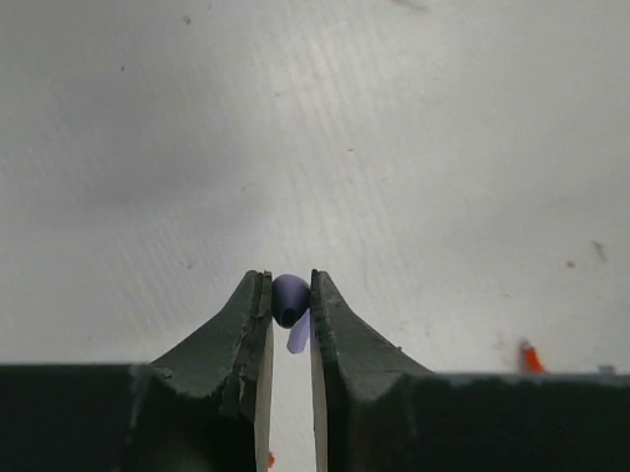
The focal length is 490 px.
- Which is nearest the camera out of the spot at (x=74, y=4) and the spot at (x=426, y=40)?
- the spot at (x=74, y=4)
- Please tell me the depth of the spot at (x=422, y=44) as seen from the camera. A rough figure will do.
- about 192 mm
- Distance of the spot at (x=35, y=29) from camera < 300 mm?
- yes
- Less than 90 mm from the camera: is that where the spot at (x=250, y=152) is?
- no
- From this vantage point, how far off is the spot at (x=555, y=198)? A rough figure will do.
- about 231 mm
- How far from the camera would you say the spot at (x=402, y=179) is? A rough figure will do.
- about 212 mm
